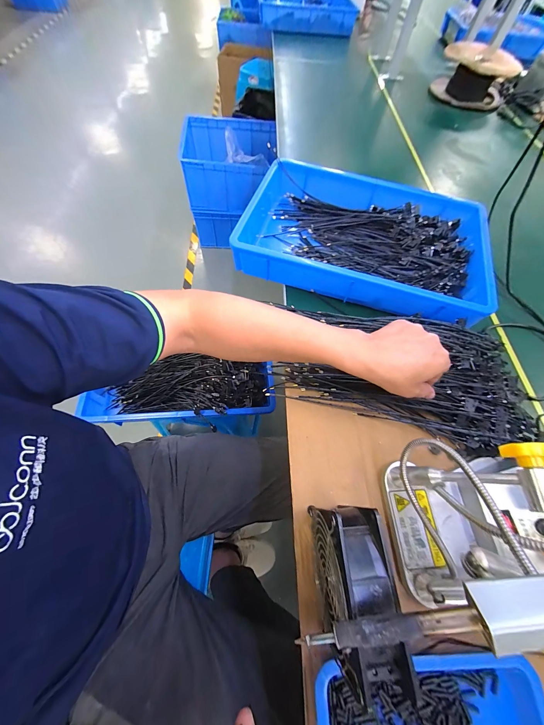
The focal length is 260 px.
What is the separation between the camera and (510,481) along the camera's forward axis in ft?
0.782

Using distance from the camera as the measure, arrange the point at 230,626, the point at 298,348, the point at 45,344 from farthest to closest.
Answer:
the point at 230,626, the point at 298,348, the point at 45,344

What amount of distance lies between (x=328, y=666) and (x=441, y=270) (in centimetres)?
57.7

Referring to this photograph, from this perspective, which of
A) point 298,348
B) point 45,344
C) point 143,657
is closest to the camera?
point 45,344

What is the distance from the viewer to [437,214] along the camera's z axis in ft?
1.834

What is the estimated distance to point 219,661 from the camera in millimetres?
377

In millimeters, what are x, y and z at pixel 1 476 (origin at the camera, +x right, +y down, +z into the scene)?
(-180, 76, 176)

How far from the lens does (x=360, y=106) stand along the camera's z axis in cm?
99.6

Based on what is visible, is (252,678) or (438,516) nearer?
(438,516)

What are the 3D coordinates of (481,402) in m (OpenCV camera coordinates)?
(0.295, 0.057, 0.370)

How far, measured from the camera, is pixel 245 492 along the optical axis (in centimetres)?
47.0

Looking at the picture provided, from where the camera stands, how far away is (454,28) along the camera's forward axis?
1.276 meters

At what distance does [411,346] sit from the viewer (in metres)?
0.307

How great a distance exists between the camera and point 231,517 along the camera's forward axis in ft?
1.567

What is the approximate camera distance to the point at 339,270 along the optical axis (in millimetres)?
427

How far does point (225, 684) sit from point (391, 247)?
76.2cm

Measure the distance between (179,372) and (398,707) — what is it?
57.3 cm

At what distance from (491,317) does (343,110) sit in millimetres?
1018

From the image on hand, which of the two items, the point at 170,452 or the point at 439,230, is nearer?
the point at 170,452

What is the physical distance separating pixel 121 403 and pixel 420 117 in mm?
1498

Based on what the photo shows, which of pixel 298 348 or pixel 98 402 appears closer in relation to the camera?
pixel 298 348

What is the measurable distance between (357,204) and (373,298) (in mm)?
277

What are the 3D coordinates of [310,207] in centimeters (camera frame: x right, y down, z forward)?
(8.7, -35.6, 60.4)
